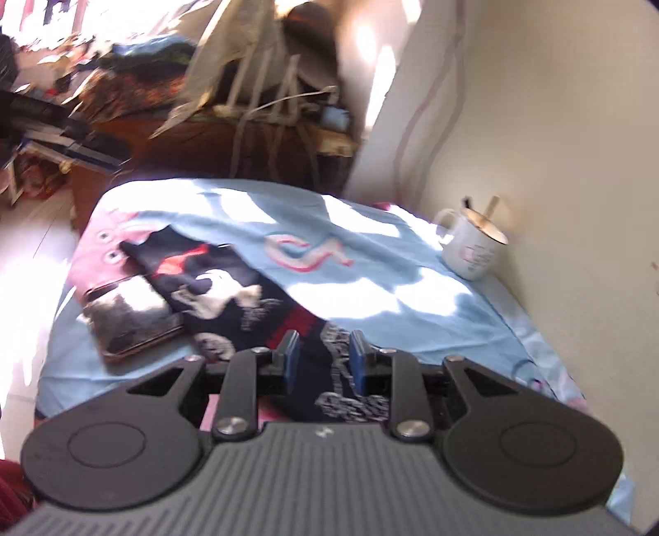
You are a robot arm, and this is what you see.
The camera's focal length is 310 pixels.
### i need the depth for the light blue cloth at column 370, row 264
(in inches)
Roughly 16.6 inches.

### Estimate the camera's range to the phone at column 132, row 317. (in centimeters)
22.7 centimeters or so.

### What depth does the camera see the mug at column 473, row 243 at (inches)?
That's 16.6 inches.

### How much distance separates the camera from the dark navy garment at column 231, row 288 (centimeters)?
It's roughly 29.2 centimeters from the lens.

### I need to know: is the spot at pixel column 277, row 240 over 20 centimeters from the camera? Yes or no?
yes

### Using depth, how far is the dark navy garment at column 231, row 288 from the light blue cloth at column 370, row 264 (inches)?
Straight line: 8.0 inches.

